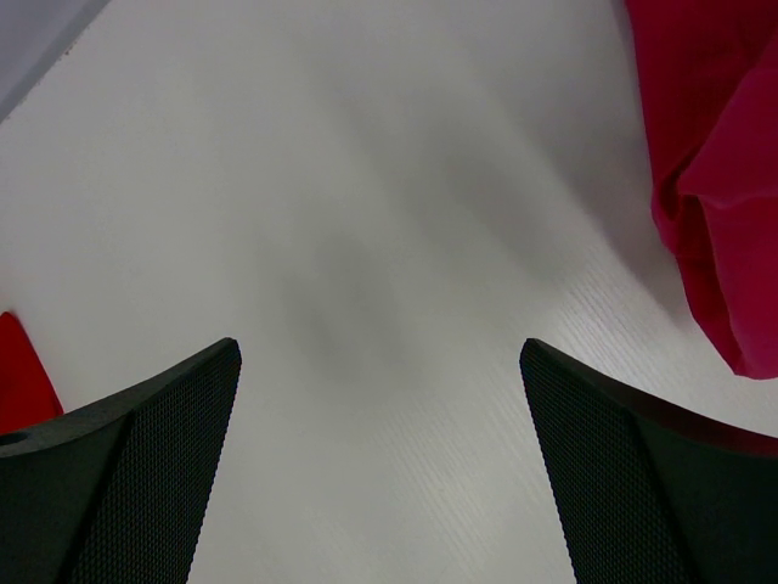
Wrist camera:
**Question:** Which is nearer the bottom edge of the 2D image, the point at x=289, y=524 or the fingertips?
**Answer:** The point at x=289, y=524.

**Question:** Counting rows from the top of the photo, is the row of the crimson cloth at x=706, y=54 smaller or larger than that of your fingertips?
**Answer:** Smaller.

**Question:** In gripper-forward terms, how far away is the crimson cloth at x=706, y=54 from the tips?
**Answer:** 0.163 metres.

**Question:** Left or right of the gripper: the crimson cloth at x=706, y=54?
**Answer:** Right.

